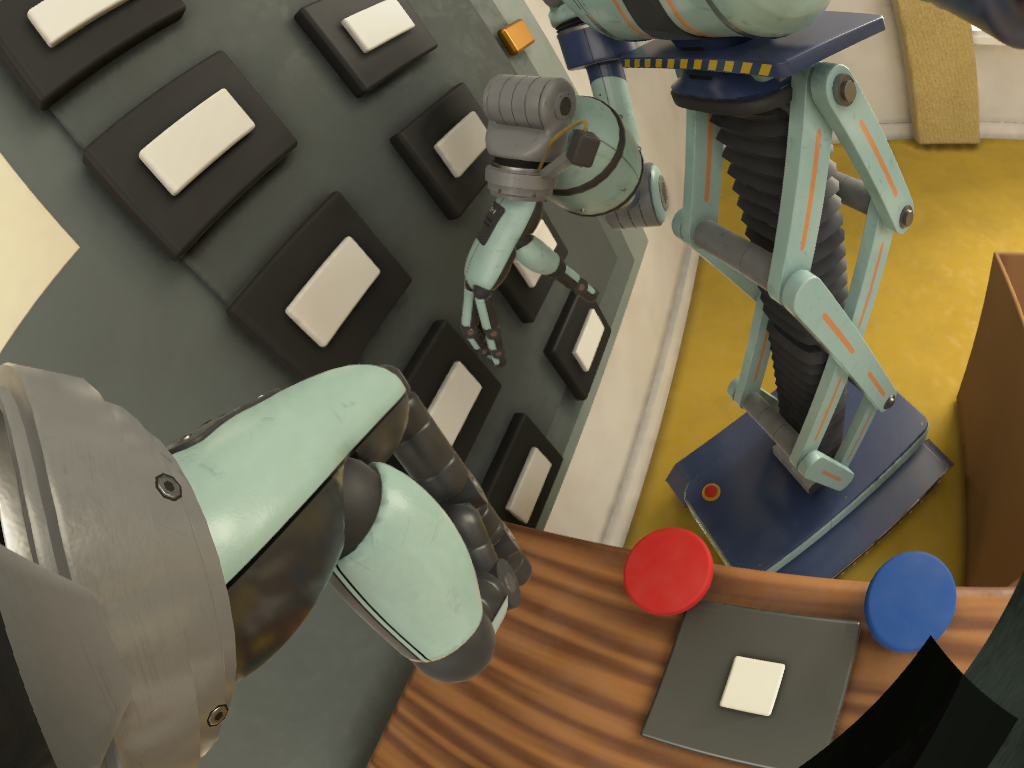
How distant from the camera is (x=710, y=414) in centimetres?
140.9

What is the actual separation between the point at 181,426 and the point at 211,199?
0.21m

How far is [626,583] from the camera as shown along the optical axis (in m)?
0.41

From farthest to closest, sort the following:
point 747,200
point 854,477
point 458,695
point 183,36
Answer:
point 854,477 > point 747,200 > point 458,695 > point 183,36

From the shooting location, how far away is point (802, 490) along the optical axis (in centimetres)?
91.8

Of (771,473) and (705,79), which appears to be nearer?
(705,79)

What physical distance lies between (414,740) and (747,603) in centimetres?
41.9

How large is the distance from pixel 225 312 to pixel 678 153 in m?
2.06

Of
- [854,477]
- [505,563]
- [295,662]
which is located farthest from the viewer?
[854,477]

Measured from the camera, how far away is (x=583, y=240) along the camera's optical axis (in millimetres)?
888

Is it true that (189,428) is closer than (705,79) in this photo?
Yes

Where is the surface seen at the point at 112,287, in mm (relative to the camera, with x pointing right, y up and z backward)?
(-349, 84, -292)

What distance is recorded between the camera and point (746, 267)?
506 millimetres

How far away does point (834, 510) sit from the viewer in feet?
2.77

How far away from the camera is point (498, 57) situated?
26.60 inches

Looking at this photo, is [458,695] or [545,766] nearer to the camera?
[545,766]

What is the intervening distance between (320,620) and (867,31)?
0.84 m

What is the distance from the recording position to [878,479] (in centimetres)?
82.5

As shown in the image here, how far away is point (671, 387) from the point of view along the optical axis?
5.117ft

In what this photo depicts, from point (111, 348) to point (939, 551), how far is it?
156.3cm

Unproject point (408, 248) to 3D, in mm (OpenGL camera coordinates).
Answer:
(-129, 169, -551)

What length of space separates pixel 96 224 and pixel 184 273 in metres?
0.10

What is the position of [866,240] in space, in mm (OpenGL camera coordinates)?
(472, 191, -470)
